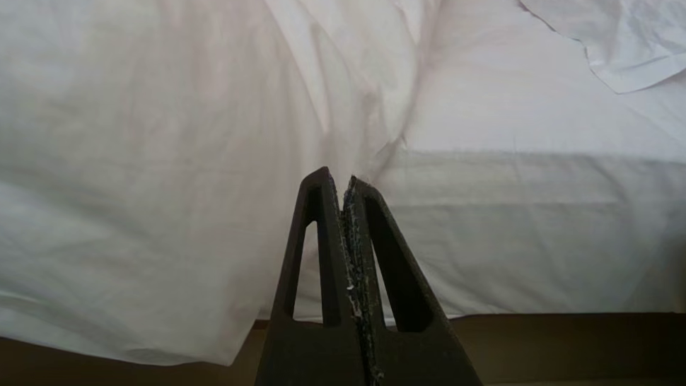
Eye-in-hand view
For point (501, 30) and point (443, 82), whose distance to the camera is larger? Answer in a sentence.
Point (501, 30) sits farther back.
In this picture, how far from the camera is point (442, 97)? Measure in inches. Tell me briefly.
20.6 in or so.
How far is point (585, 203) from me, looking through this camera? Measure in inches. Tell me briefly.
19.6 in from the camera.
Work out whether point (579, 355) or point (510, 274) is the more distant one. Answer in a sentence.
I think point (579, 355).
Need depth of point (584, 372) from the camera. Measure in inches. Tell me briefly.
Somewhere near 34.0 in.
